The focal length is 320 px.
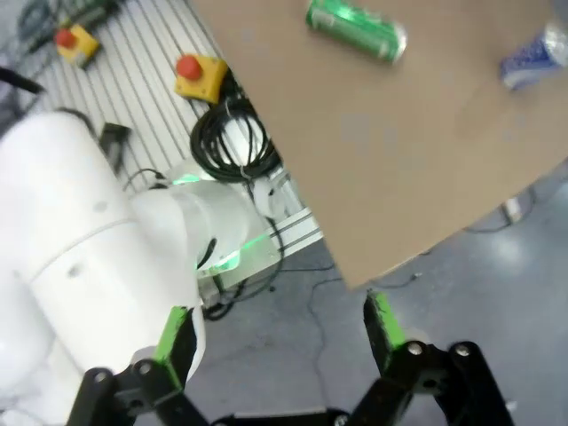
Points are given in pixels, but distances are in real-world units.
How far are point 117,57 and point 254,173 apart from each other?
1.318ft

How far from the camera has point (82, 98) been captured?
57.4 cm

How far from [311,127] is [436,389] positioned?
1.232 feet

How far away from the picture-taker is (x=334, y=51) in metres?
0.402

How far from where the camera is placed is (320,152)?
0.422 meters

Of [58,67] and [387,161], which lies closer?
[387,161]

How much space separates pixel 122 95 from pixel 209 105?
0.206 m

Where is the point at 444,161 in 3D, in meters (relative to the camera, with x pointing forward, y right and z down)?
(0.380, 0.219, -0.078)

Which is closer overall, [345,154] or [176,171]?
[345,154]

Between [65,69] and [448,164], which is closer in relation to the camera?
[448,164]

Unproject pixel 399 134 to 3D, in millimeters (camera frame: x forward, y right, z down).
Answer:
(392, 161, -114)

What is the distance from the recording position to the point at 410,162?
39.2 cm

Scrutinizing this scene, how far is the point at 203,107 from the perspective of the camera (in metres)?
0.532

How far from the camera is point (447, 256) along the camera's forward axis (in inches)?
46.50

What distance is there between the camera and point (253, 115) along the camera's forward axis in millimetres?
509

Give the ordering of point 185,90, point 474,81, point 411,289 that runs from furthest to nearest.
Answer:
1. point 411,289
2. point 185,90
3. point 474,81

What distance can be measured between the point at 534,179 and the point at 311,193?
327 mm

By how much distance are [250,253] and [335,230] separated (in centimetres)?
17.3

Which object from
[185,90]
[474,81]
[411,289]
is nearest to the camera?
[474,81]

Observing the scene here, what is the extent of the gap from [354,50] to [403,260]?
0.973 feet

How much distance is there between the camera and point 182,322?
133 mm

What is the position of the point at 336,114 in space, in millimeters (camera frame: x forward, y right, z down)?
(411, 80, -144)

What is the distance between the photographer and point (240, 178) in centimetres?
51.3
